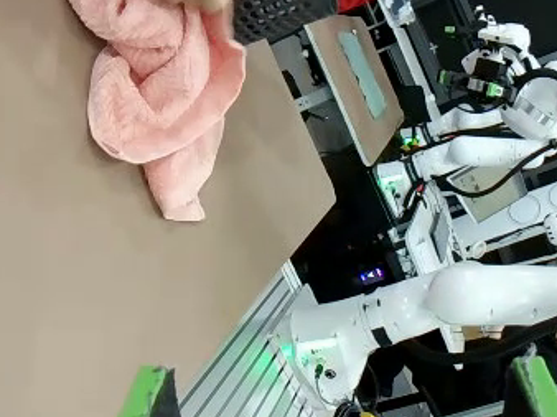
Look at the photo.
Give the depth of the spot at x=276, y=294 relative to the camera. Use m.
1.173

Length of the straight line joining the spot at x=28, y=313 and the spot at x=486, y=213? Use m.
2.983

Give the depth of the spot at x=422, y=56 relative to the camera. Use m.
4.256

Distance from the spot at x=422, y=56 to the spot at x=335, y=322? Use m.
3.554

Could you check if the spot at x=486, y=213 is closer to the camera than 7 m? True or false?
true

